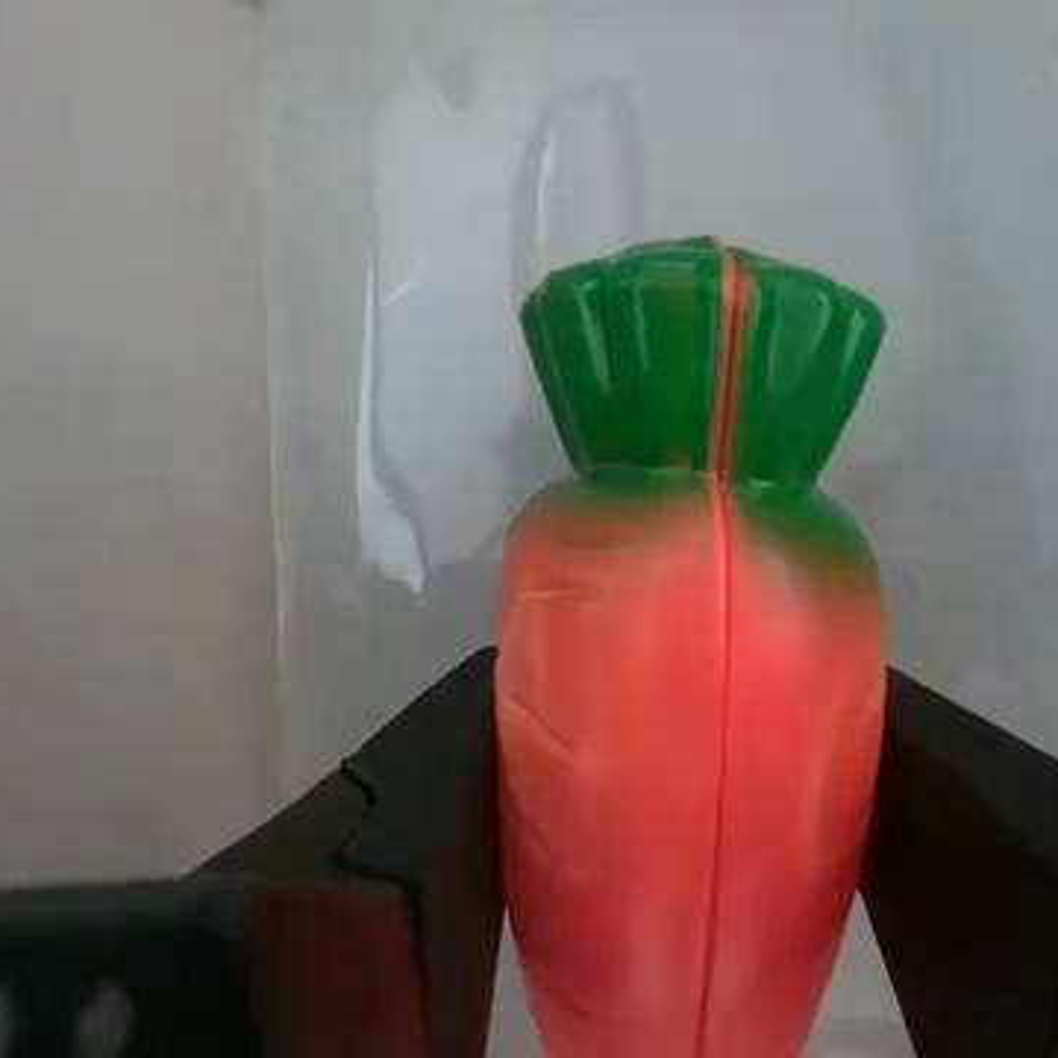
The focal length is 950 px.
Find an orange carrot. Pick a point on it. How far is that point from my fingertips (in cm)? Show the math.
Where the fingertips would meet: pixel (692, 704), depth ≈ 11.0 cm
Orange carrot: pixel (692, 733), depth ≈ 7.8 cm
Ahead = object depth − fingertip depth = 7.8 − 11.0 = -3.2 cm
Right of the fingertips ≈ -0.3 cm
Down from the fingertips ≈ -0.3 cm
Distance = √(ahead² + right² + down²) = √((-3.2)² + (-0.3)² + (-0.3)²) = 3.2 cm
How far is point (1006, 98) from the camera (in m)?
0.113
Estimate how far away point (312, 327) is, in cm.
11.9
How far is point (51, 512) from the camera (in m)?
0.125
